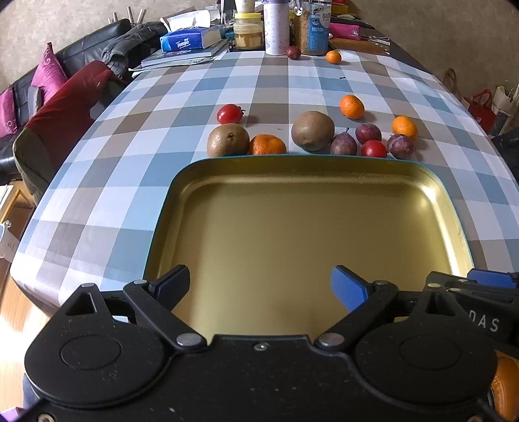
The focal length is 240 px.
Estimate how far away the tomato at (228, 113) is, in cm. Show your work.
Physical span ≈ 4.0 cm
Endpoints: (216, 114), (243, 112)
Apparent span = √((243 - 216)² + (114 - 112)²) = 27 px
Distance from the camera = focal length · physical span / apparent span = 240 · 4.0 / 27 = 35.6 cm
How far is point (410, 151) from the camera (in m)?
0.276
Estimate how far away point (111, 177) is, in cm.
30.6
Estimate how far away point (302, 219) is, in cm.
24.7
